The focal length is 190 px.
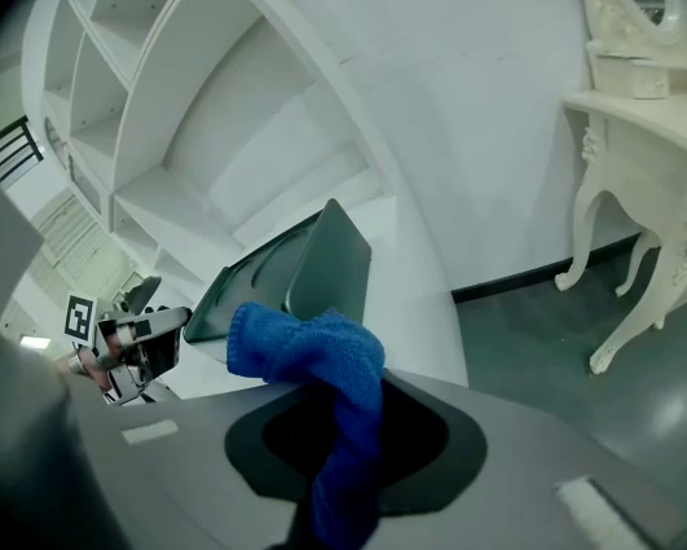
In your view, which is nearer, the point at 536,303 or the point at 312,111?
the point at 312,111

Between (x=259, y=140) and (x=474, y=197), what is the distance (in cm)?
67.4

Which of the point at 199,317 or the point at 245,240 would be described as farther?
the point at 245,240

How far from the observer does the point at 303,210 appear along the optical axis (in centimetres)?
55.2

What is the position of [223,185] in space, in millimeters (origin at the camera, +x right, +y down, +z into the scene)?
(-454, -330, 640)

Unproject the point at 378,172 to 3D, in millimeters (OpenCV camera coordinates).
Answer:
(54, -164, 287)

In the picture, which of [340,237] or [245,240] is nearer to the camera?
[340,237]

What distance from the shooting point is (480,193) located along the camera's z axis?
1.580 feet

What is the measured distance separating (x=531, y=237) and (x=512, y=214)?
0.147 m

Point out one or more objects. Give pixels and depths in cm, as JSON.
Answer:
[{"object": "box", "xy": [302, 264], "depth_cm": 13.8}, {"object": "cloth", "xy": [313, 347], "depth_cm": 8.9}]

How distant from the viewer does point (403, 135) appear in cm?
42.7

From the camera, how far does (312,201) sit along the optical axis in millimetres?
571

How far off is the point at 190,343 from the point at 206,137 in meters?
0.662

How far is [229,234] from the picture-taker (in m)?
0.777

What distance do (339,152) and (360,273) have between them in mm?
434

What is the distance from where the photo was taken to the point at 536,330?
1.849 ft

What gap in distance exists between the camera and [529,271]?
62.3 cm

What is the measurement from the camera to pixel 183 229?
0.615 metres
